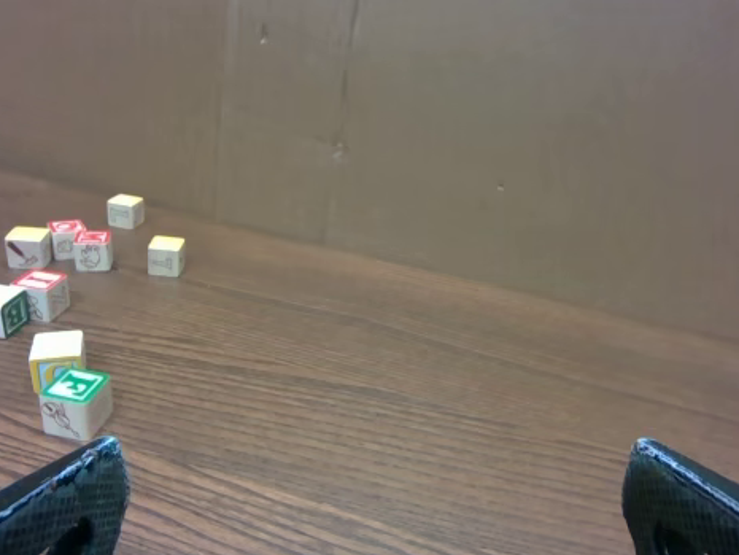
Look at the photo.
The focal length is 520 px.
If the gripper is at the image centre, which way, right or left, must it move in the image to get away from the red-bordered white cube located at column 46, row 285? right
To bring the green-faced cube located at column 75, row 399 to the middle of the view, should the image content be dragged right or left? right
If the gripper pushed the green-faced cube located at column 75, row 399 sideways away from itself, which way would the green-faced cube located at column 75, row 399 slide, right or left, from the camera's view? left
If the image gets a direction arrow showing which way the red-bordered white cube located at column 46, row 285 must move to reach the gripper, does it point right or left? right
